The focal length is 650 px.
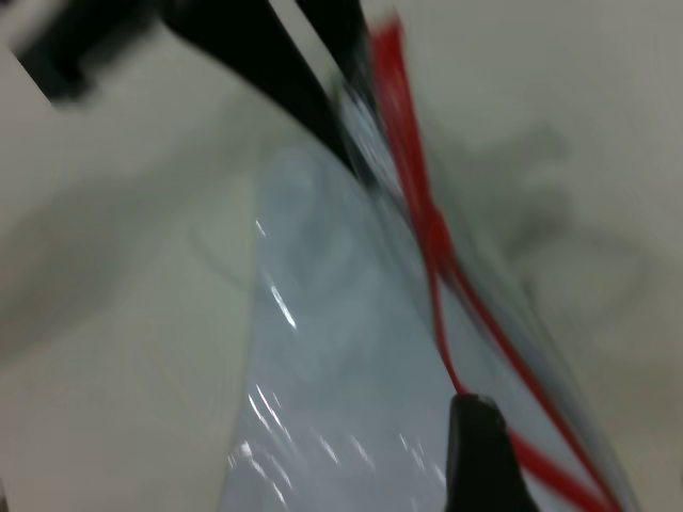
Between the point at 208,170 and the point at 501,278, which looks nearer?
the point at 501,278

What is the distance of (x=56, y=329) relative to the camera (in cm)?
42.3

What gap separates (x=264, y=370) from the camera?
0.35 meters

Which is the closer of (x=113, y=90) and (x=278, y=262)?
(x=278, y=262)

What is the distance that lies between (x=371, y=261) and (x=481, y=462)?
251 millimetres

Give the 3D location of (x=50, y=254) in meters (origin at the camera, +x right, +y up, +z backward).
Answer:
(-0.196, 0.005, -0.451)

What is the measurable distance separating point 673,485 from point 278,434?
0.18 metres

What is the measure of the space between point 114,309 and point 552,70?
0.29m

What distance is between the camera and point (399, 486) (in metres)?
0.29

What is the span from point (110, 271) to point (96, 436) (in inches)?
4.19

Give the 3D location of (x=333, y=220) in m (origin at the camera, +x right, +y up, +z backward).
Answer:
(-0.001, 0.023, -0.368)

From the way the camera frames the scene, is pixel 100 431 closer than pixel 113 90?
Yes

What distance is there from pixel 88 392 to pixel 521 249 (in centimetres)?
26.4

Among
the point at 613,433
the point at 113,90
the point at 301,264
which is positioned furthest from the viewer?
the point at 113,90

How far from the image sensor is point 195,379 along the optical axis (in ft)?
1.20

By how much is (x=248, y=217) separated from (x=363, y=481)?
0.17 m

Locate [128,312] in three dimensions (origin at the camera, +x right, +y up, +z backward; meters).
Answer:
(-0.129, -0.031, -0.405)

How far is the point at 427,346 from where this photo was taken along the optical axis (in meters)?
0.32

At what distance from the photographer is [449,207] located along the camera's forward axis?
13.47 inches

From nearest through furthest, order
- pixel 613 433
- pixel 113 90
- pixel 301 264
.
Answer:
1. pixel 613 433
2. pixel 301 264
3. pixel 113 90

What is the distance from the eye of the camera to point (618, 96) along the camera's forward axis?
0.33 meters

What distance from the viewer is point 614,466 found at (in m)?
0.27

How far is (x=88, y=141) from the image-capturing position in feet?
1.58
